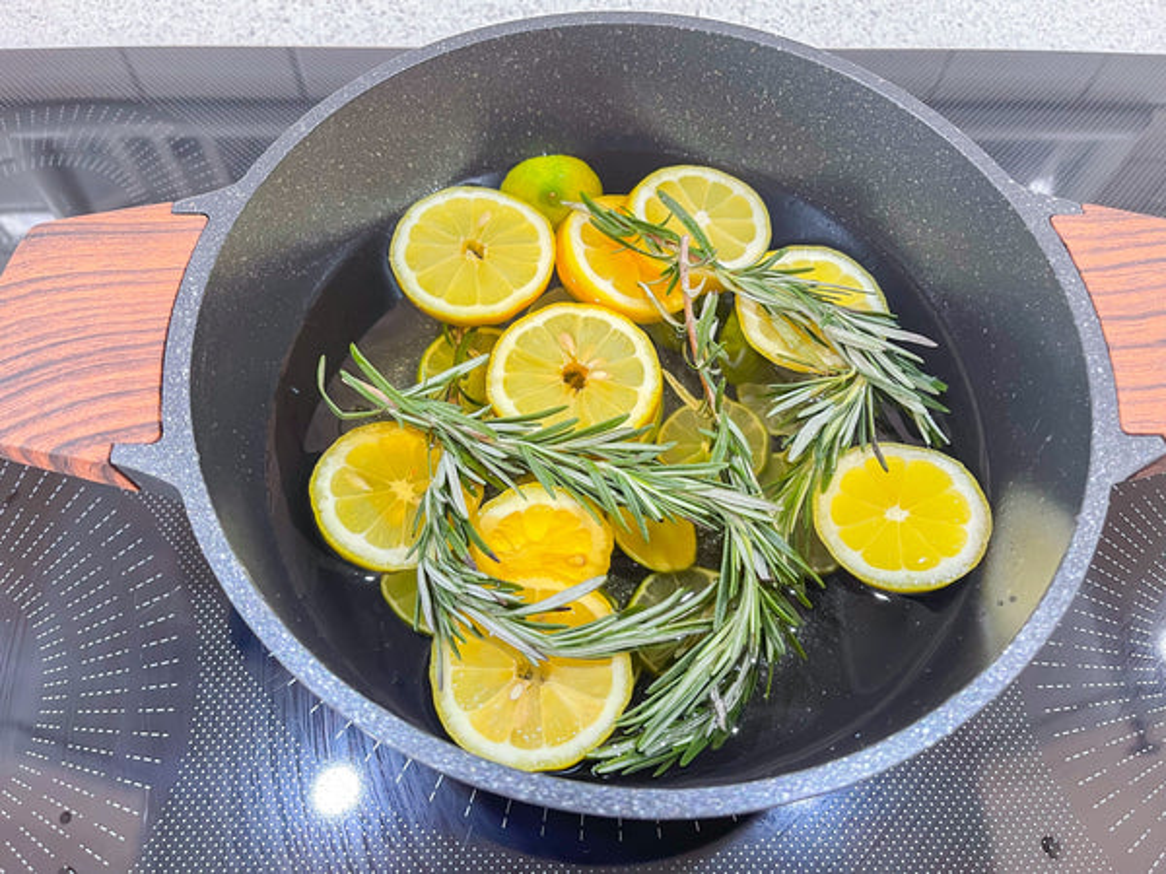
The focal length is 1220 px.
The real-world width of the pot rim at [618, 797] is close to 28 centimetres.
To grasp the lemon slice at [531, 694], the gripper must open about 6 centimetres.
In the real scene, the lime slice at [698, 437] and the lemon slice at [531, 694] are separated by 11 centimetres, point to point.
